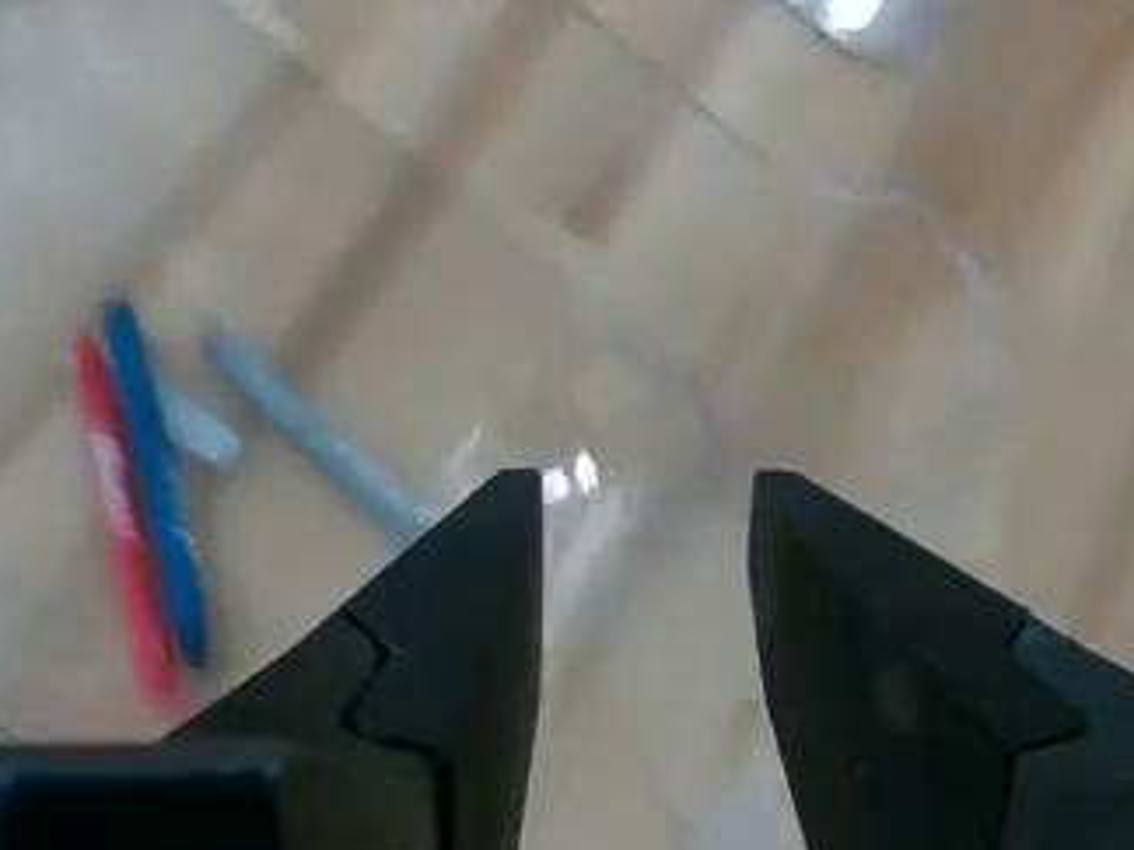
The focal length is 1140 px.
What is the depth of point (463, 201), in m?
0.30
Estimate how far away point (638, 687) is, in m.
0.28
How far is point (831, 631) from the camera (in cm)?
8.3
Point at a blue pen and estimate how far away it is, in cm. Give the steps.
Location: (159, 494)
Edges: (118, 300), (198, 662)
Size in the image = sqrt((198 - 118)^2 + (662 - 300)^2) = 371 px
Actual size ≈ 8.5 cm
Distance = focal length * actual size / size in the image = 1140 * 8.5 / 371 = 26.1 cm
